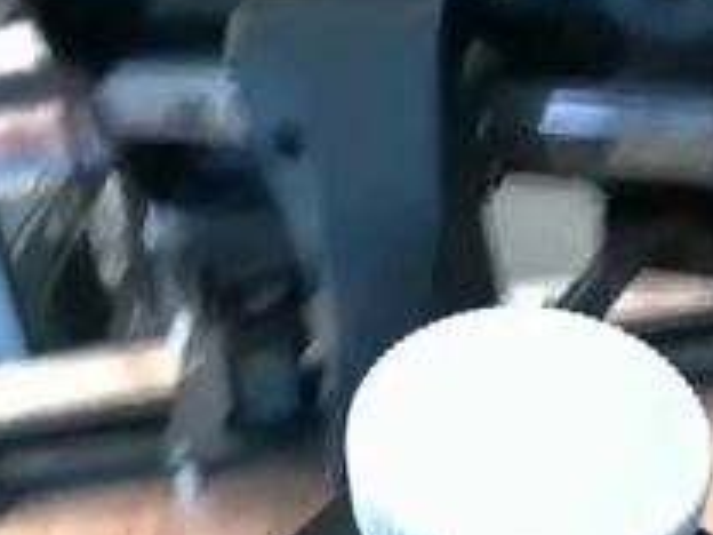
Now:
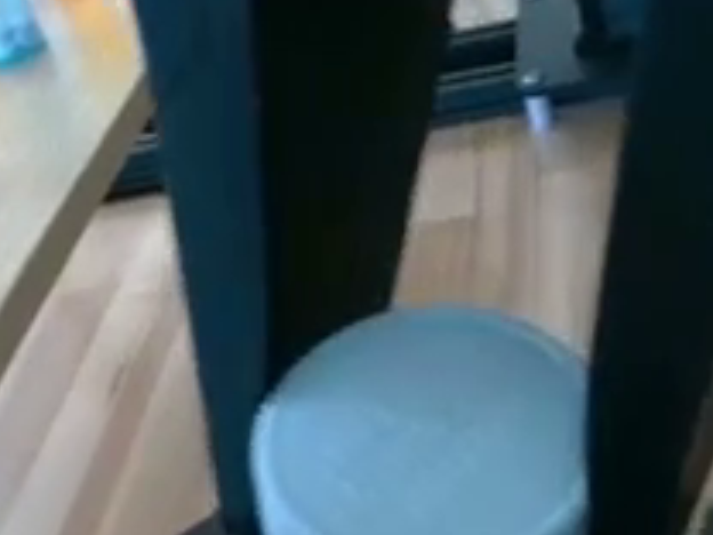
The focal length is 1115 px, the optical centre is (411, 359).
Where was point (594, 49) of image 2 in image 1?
[240, 424]
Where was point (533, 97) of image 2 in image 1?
[186, 464]
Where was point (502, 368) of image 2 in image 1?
moved
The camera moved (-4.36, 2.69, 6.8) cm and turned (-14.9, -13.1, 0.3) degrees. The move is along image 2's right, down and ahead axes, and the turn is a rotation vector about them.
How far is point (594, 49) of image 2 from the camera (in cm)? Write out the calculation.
Same point in image 1: (240, 424)
Lens distortion: small
With the camera's turn undone = (240, 424) rotated by (14.9, 13.1, -0.3) degrees = (497, 131)
Parallax in x = 497 - 594 = -97 px
Pixels from centre = 497 - 411 = 86 px
Depth = (focal length · move right - pixels from centre · move ahead) / parallax = (1115 · (-4.36) - 86 · 6.8) / (-97) = (-4861.4 - 584.8) / (-97) = -5446.2 / (-97) = 56.1 cm
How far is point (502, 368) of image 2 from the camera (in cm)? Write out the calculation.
Same point in image 1: it moved, so can't triangulate
Estimated depth ≈ 9.0 cm
